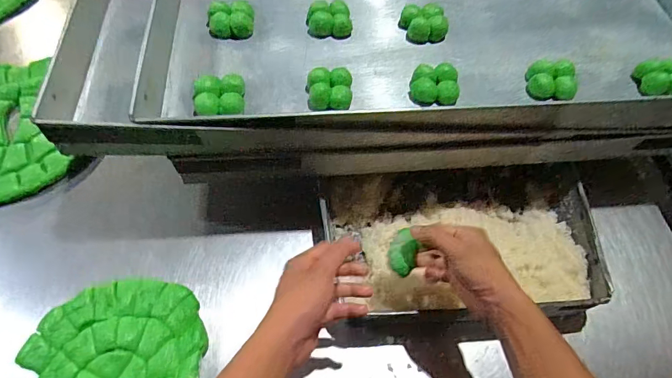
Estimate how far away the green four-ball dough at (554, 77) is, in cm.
58.5
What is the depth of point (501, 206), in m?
0.548
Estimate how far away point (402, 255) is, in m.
0.469
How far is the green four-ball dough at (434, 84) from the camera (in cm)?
57.7
